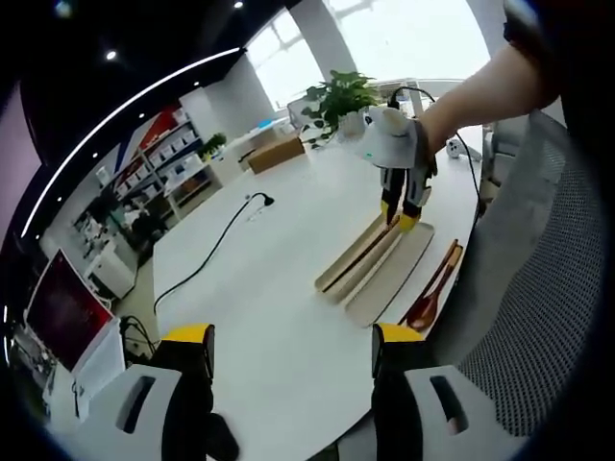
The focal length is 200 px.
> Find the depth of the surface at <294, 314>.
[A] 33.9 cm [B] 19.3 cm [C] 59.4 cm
[A]
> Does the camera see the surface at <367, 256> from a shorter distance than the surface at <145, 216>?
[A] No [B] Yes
[B]
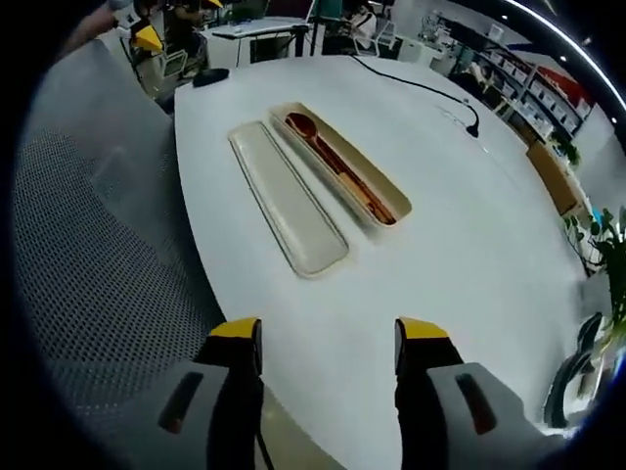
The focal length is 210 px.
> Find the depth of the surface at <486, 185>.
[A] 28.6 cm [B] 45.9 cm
[A]
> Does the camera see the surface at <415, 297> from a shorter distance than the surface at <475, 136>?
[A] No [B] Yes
[B]
